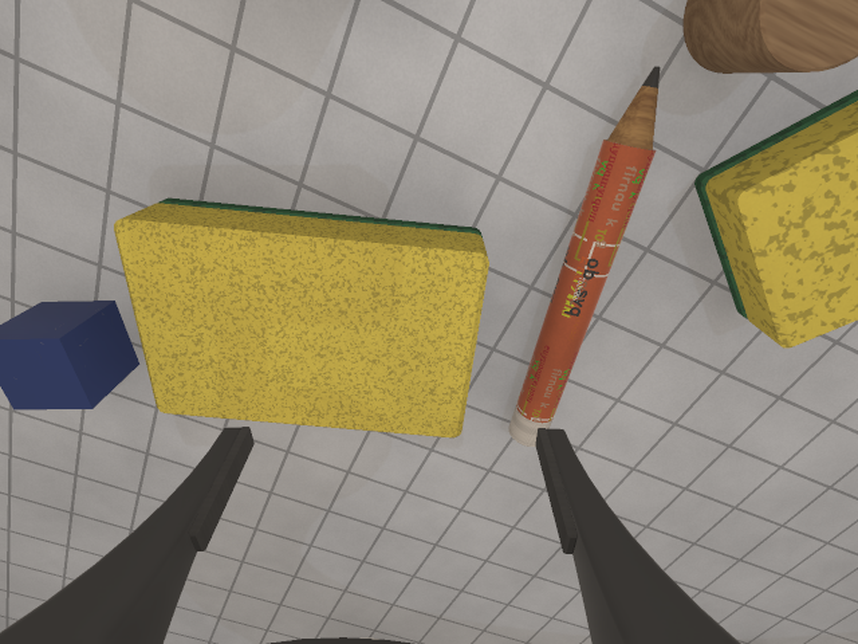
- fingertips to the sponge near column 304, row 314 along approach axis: 36 mm.
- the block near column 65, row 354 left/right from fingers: Left 111 mm.
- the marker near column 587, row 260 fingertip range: 82 mm.
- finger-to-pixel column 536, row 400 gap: 74 mm.
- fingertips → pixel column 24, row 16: 158 mm.
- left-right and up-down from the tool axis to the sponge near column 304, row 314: Left 30 mm / up 15 mm.
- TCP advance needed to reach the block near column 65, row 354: 36 mm.
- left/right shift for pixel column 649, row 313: Right 90 mm.
